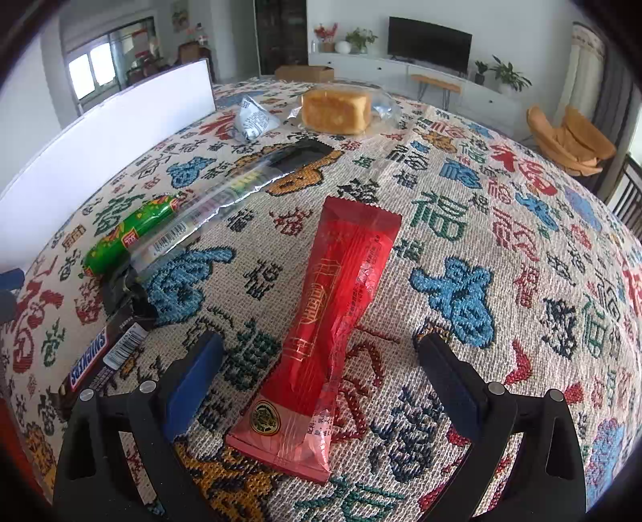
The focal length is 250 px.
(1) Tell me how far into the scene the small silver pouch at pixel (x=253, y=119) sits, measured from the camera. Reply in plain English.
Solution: Measured from the camera, the small silver pouch at pixel (x=253, y=119) is 0.229 m away.
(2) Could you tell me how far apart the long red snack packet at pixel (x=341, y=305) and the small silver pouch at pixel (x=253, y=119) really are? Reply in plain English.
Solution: The 3D distance between the long red snack packet at pixel (x=341, y=305) and the small silver pouch at pixel (x=253, y=119) comes to 0.235 m.
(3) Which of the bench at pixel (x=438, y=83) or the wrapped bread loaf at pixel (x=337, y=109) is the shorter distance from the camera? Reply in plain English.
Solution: Of the bench at pixel (x=438, y=83) and the wrapped bread loaf at pixel (x=337, y=109), the lower depth value goes to the wrapped bread loaf.
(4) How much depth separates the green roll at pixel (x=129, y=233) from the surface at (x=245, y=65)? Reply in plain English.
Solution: The distance from the camera to the surface at (x=245, y=65) minus the distance to the green roll at pixel (x=129, y=233) comes out to 2.715 m.
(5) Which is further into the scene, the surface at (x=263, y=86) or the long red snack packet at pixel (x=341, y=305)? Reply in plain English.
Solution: Between the surface at (x=263, y=86) and the long red snack packet at pixel (x=341, y=305), the more distant from the lens is the surface at (x=263, y=86).
